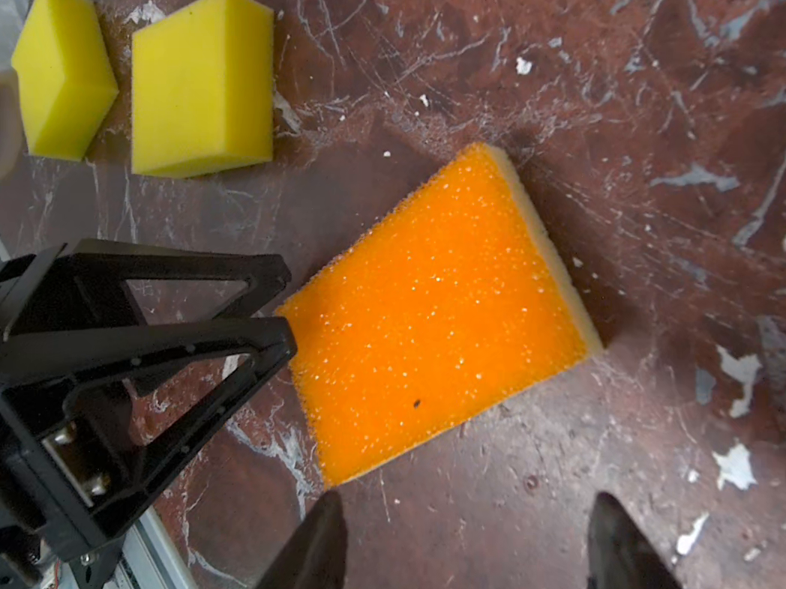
Question: Seen from in front of a backlit sign showing this photo, does the orange-faced pale foam sponge at 441,317 appear to the left or right of the thick yellow sponge at 201,55? Return JSON.
Answer: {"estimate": "right"}

Question: Seen from the camera, does reaching the thick yellow sponge at 201,55 from its left put the hand between the orange-faced pale foam sponge at 441,317 and the thick yellow sponge at 201,55? Return JSON.
Answer: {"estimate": "no"}

